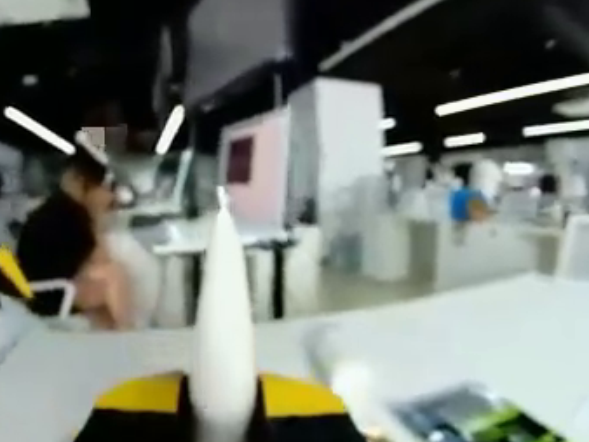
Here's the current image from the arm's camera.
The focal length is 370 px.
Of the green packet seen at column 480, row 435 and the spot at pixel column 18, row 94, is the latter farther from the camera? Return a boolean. true
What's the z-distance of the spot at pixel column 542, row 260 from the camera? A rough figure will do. 213 centimetres.
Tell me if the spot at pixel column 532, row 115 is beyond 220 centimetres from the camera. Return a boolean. true
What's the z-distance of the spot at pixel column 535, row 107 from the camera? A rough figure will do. The spot at pixel column 535, row 107 sits about 431 centimetres away.
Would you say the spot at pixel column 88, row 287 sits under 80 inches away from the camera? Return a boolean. true
